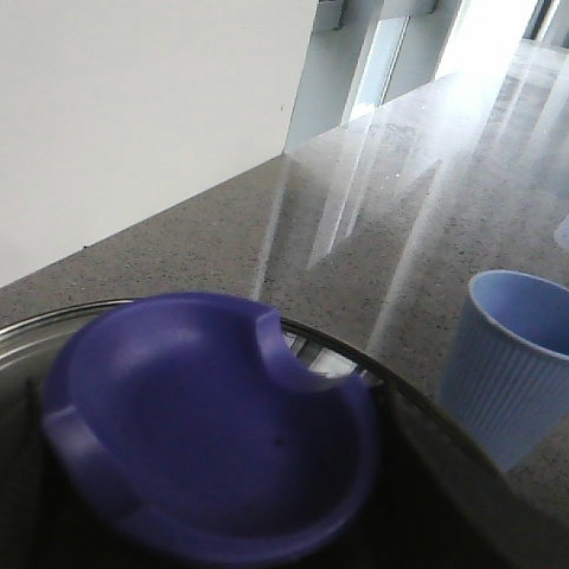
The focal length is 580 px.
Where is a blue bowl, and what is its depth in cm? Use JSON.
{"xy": [221, 453], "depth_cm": 9.6}
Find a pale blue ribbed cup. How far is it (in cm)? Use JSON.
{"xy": [520, 368], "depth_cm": 30.3}
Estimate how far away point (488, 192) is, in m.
0.739
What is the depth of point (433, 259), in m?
0.574
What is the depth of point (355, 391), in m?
0.098
